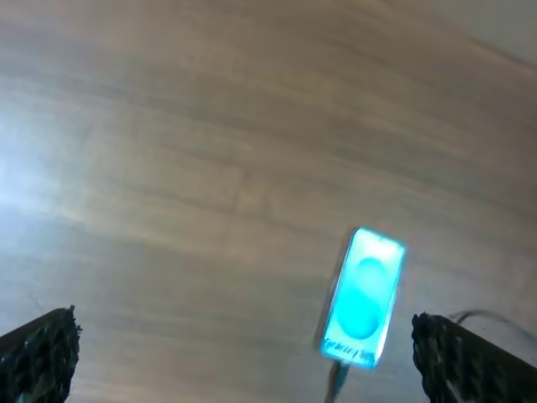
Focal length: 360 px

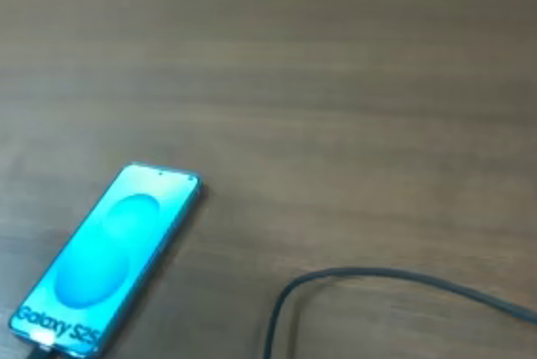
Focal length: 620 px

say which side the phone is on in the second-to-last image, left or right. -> Right
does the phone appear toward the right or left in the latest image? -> Left
